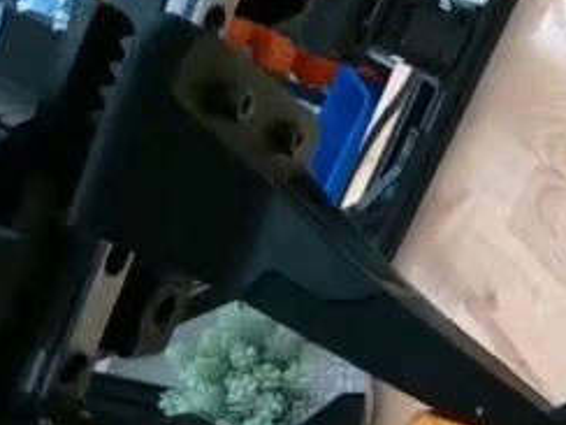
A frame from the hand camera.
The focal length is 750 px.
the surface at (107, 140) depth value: 101 mm
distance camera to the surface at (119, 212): 102 mm
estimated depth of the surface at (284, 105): 118 mm
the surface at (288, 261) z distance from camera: 104 mm
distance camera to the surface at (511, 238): 442 mm
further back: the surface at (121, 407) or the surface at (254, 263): The surface at (121, 407)
